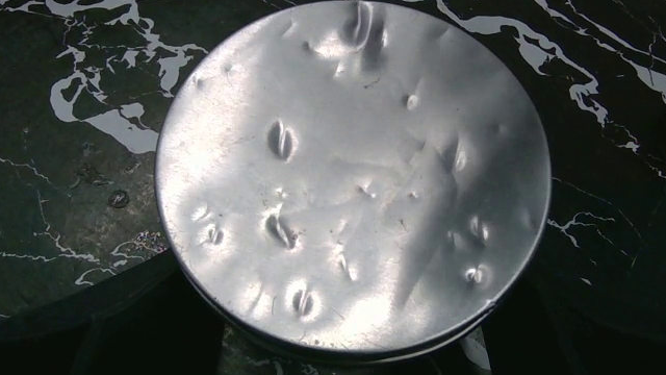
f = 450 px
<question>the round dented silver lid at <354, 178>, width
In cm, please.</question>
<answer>7.8 centimetres.</answer>
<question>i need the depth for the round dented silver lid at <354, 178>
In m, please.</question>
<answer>0.090 metres.</answer>
